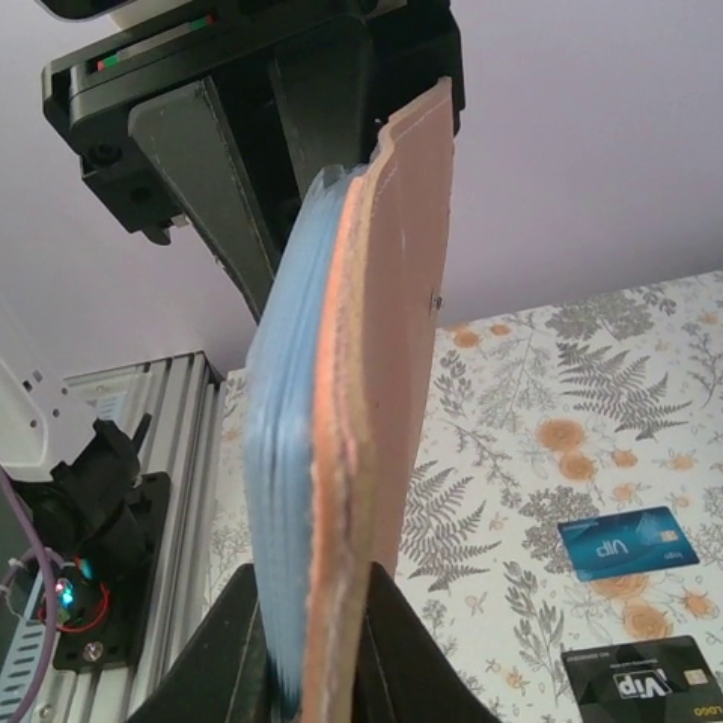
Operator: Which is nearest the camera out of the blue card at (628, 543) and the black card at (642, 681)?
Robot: Weighing the blue card at (628, 543) against the black card at (642, 681) for camera distance, the nearer is the black card.
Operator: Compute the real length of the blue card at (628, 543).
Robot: Physically, the blue card at (628, 543) is about 8.6 centimetres in length.
